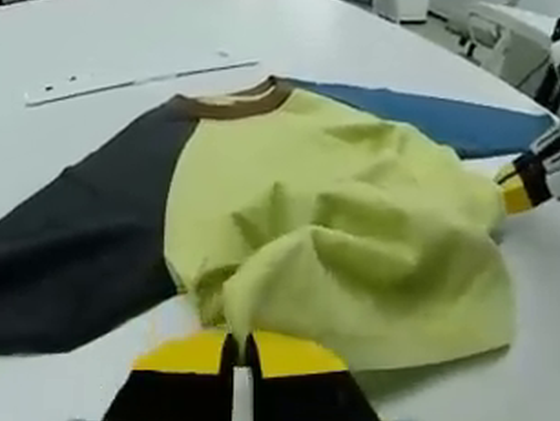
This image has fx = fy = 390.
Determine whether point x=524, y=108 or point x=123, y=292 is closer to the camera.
point x=123, y=292
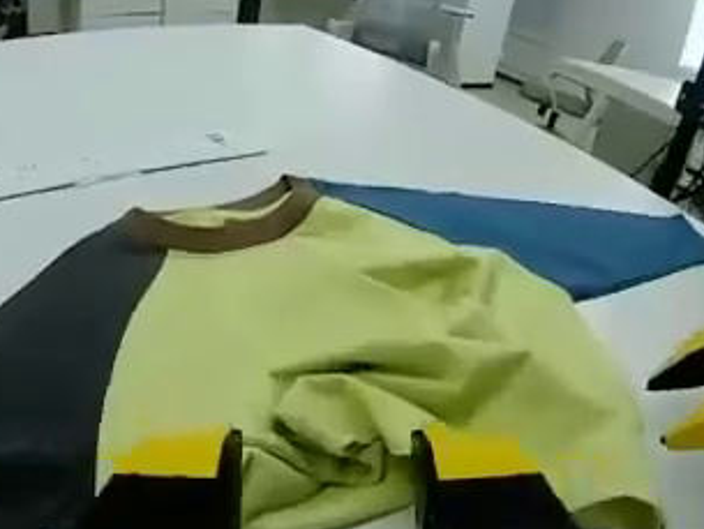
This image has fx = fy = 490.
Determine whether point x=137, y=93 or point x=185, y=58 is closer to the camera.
point x=137, y=93
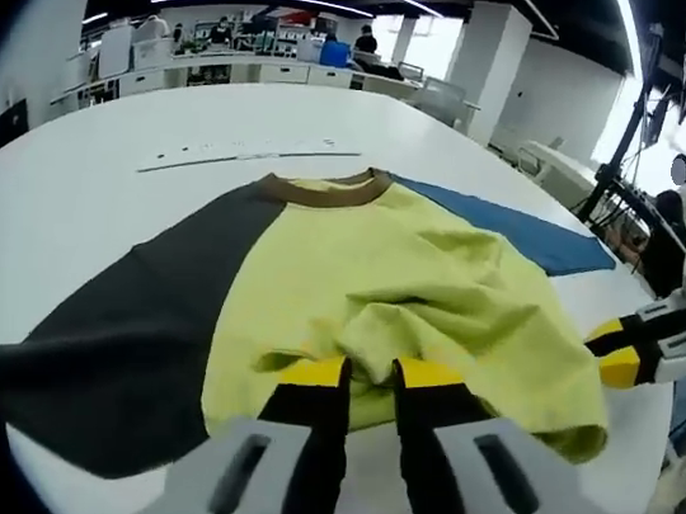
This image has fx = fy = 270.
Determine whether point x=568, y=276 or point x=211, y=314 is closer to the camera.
point x=211, y=314
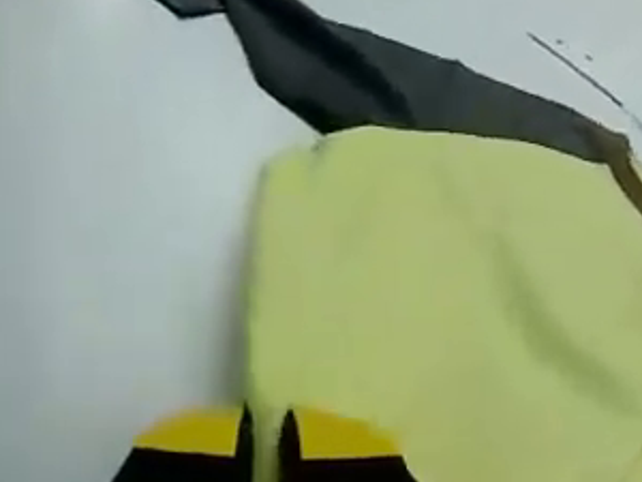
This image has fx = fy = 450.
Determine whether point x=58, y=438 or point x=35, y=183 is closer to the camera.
point x=58, y=438
